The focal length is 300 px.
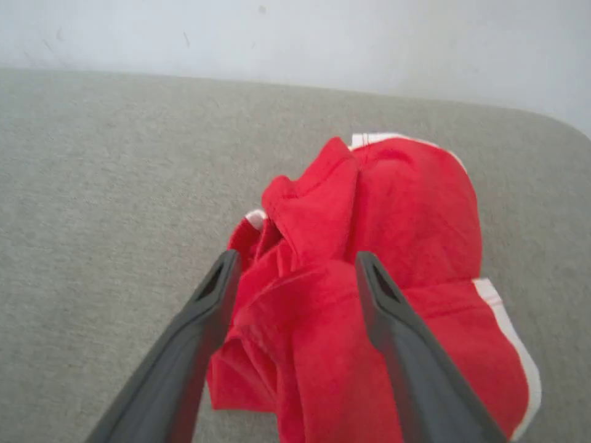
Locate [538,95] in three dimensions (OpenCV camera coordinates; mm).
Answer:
(359, -187, 432)

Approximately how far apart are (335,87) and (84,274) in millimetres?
430

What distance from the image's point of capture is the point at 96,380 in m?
0.17

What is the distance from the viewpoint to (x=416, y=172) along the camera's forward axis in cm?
18.4

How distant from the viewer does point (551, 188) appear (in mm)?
269

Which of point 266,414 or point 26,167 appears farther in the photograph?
point 26,167

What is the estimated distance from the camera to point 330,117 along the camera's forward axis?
318 mm

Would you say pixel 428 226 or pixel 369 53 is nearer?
pixel 428 226

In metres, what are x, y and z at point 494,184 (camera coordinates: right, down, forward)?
(0.176, -0.033, 0.265)

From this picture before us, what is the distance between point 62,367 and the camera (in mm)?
170

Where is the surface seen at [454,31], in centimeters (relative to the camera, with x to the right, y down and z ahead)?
(21.0, -25.2, 39.2)

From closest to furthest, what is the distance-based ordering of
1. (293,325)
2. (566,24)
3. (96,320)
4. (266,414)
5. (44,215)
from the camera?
(293,325) < (266,414) < (96,320) < (44,215) < (566,24)

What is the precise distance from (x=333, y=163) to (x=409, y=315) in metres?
0.12

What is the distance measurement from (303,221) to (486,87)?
442 millimetres

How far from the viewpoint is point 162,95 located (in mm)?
342

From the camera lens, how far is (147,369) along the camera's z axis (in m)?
0.07

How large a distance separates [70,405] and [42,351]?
3.8 cm

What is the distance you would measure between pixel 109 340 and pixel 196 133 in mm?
196

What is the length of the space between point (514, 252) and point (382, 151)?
4.98 inches

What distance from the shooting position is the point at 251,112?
322mm

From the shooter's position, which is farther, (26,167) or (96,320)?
(26,167)

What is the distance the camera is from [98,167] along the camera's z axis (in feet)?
0.85

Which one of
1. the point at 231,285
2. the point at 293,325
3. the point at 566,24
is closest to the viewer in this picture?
the point at 231,285
